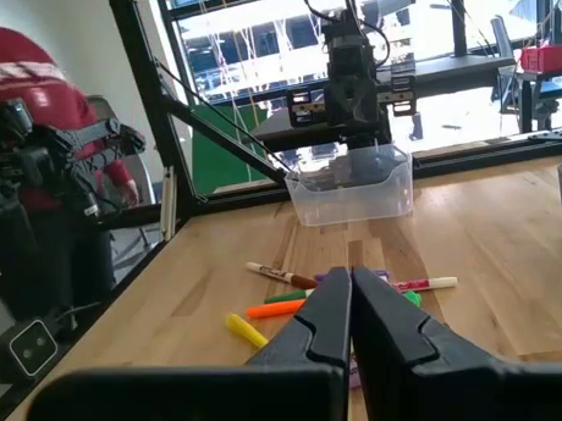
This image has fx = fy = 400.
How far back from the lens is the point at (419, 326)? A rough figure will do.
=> 0.07 meters.
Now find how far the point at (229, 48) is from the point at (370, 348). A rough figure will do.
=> 3.75 meters.
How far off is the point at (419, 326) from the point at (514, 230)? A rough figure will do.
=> 0.48 meters.
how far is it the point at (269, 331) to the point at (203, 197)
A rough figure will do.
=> 0.48 meters.
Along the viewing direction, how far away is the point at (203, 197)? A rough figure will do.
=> 0.83 meters.
